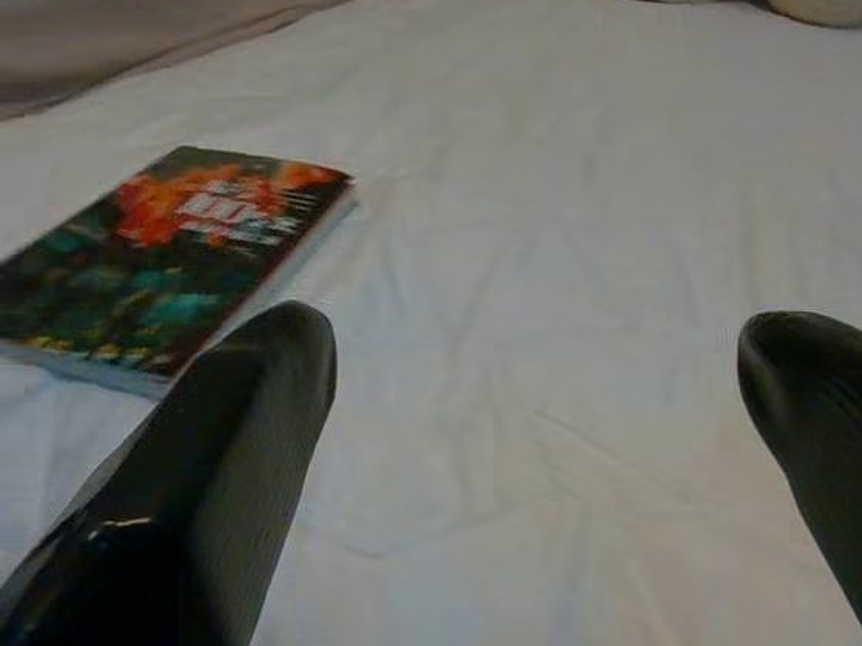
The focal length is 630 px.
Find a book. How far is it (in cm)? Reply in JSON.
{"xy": [125, 290], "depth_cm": 34.2}
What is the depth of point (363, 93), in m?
0.610
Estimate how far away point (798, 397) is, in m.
0.085
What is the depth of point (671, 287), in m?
0.399
